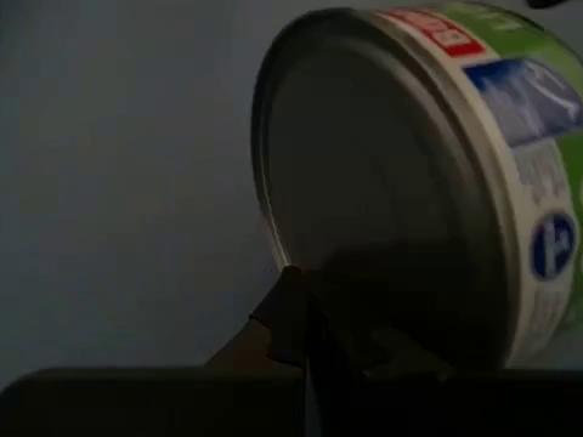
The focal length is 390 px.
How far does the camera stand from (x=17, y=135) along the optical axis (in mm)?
166

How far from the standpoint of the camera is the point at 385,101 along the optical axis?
6.1 cm

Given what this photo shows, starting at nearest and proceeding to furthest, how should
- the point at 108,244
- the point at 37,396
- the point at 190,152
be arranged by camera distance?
1. the point at 37,396
2. the point at 108,244
3. the point at 190,152

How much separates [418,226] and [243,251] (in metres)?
0.08

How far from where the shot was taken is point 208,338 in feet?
0.37

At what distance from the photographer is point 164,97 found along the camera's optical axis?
19.3 cm

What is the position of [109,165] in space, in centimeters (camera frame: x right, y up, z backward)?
(-7.5, 2.2, -15.8)

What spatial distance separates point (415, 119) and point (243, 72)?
0.18 m

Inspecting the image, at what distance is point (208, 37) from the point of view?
0.24m

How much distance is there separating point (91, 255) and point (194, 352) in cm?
5.1

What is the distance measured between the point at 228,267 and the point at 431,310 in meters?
0.08

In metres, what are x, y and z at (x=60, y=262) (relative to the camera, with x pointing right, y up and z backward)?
(-0.076, -0.015, -0.126)

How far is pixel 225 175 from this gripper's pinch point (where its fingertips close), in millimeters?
71

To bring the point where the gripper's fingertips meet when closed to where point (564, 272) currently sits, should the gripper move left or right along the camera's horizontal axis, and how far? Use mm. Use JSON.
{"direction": "right", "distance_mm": 32}

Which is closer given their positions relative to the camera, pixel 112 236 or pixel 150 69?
pixel 112 236

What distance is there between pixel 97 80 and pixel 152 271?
127 mm

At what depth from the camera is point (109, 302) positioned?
4.65 inches

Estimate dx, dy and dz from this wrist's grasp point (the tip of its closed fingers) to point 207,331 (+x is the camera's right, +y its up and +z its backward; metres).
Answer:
(-0.030, -0.013, -0.003)

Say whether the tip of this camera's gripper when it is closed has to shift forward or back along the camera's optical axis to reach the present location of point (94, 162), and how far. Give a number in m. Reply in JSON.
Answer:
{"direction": "forward", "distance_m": 0.049}

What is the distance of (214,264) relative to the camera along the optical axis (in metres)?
0.13

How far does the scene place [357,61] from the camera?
6.5 centimetres

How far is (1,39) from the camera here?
0.22m

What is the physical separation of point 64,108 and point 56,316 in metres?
0.11

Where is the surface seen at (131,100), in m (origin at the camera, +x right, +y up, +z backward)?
(-0.079, 0.058, -0.190)

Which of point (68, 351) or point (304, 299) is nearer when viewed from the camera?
point (304, 299)

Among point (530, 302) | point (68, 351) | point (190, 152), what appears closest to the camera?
point (530, 302)

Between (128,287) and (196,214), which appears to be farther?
(196,214)
